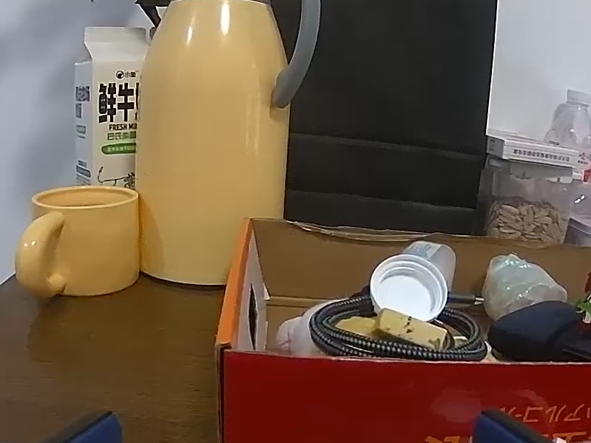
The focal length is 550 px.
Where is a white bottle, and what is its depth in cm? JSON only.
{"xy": [413, 284], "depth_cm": 29.7}
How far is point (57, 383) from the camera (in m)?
0.306
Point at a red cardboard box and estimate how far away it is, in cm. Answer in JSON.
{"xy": [376, 413], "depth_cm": 22.1}
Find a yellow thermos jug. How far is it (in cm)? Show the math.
Location: (214, 117)
Opposite edges: (139, 92), (289, 120)
Apparent size = √((289 − 139)² + (120 − 92)²) = 153 px
True size ≈ 13.2 cm
Depth = focal length × true size / apparent size = 550 × 13.2 / 153 = 47.5 cm
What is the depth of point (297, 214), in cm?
60.6
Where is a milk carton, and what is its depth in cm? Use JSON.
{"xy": [106, 110], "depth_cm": 50.5}
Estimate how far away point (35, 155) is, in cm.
69.0
